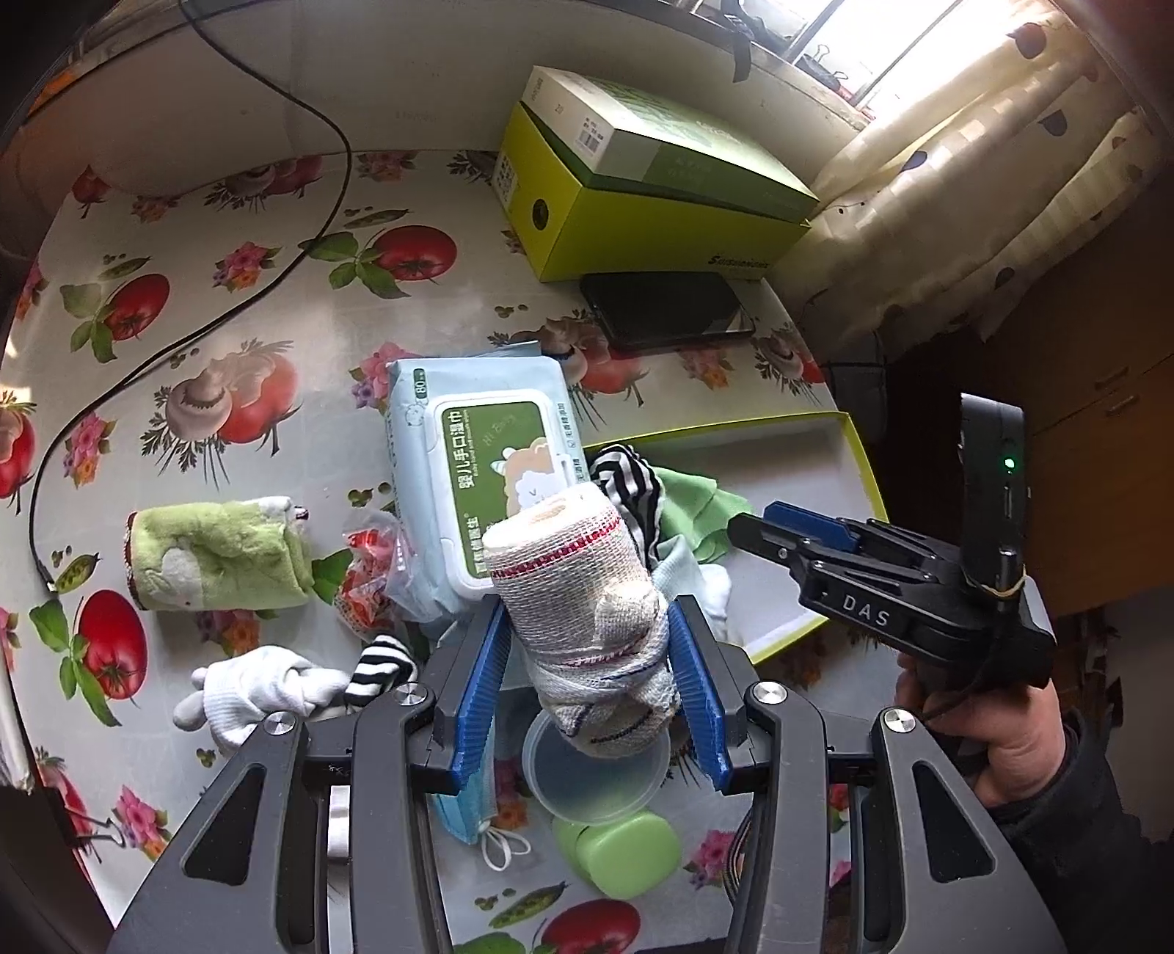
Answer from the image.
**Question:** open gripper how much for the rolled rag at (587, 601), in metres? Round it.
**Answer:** around 0.04 metres

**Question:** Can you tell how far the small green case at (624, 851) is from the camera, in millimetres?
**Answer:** around 166 millimetres

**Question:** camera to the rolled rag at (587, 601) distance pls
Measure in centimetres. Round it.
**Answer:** around 11 centimetres

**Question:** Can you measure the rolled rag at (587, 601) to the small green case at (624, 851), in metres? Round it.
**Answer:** around 0.16 metres

